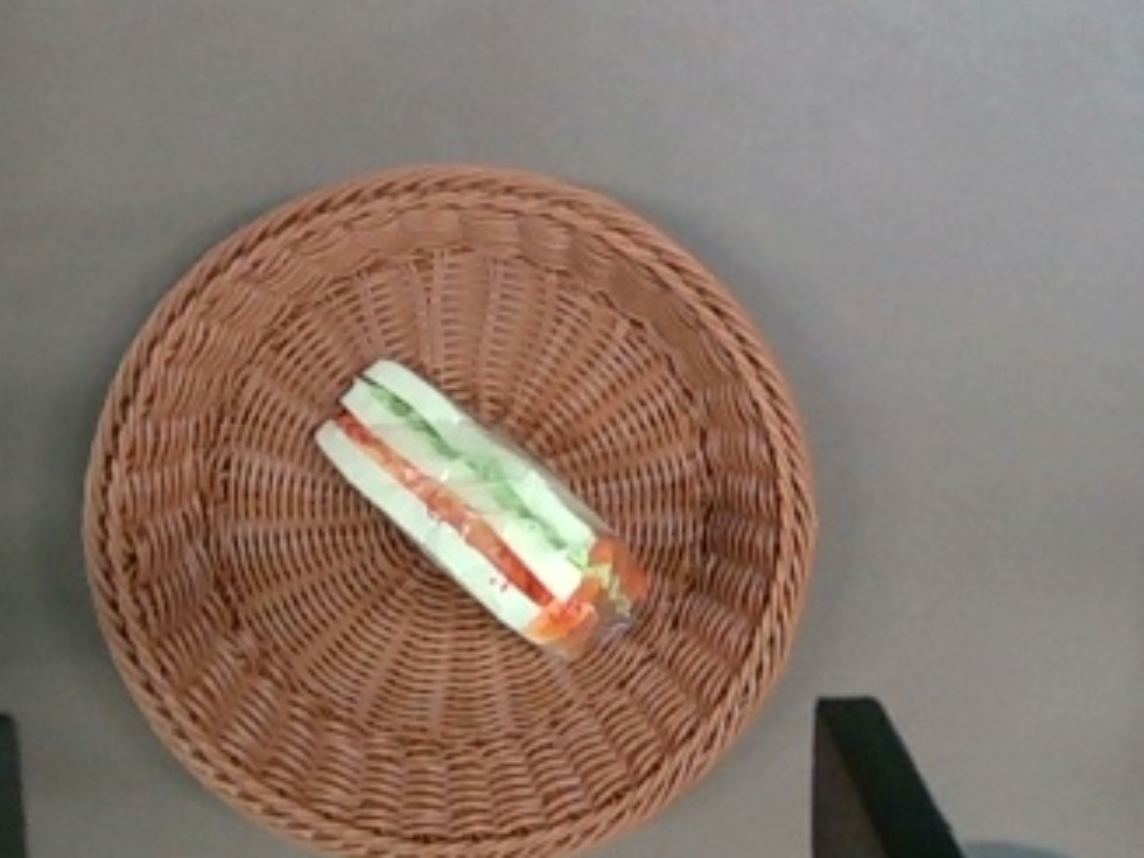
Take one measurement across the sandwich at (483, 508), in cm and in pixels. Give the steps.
True span ~ 5.0 cm
Opposite edges: (437, 562), (527, 459)
Span in pixels = sqrt((527 - 437)**2 + (562 - 459)**2) = 137 px
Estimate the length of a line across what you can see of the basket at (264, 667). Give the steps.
True span ~ 29.3 cm
Opposite edges: (85, 520), (816, 520)
Span in pixels = 816 - 85 = 731 px
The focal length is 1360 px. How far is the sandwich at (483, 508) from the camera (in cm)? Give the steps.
Depth = focal length * true span / span in pixels = 1360 * 5.0 / 137 = 49.6 cm
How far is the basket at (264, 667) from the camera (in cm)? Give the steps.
Depth = focal length * true span / span in pixels = 1360 * 29.3 / 731 = 54.5 cm
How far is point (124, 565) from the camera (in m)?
0.542
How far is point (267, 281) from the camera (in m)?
0.547
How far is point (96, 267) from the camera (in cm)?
58.2
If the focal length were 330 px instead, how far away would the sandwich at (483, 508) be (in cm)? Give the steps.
Depth = focal length * true span / span in pixels = 330 * 5.0 / 137 = 12.0 cm
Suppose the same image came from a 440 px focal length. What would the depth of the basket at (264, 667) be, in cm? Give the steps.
Depth = focal length * true span / span in pixels = 440 * 29.3 / 731 = 17.6 cm
